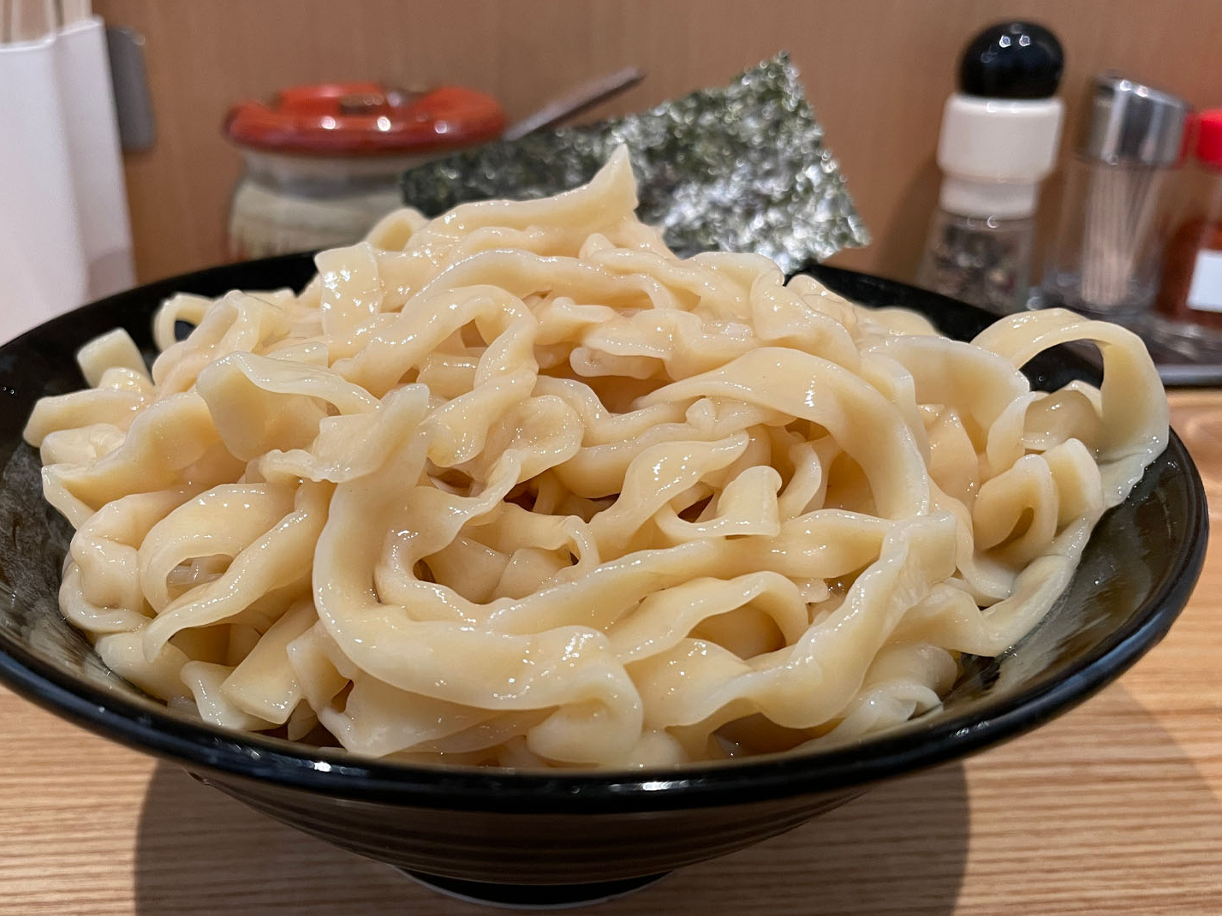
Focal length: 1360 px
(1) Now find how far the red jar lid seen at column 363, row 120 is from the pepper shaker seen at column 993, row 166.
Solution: around 21.2 cm
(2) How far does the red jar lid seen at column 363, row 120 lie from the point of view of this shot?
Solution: around 42.9 cm
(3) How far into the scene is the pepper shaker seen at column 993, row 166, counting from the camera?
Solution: around 46.0 cm
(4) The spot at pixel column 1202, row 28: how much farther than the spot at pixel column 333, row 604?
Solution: around 24.7 cm
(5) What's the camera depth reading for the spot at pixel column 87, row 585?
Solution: around 26.4 cm
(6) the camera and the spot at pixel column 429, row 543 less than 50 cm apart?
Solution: yes
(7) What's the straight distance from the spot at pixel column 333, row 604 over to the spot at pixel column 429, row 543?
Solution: around 2.3 cm
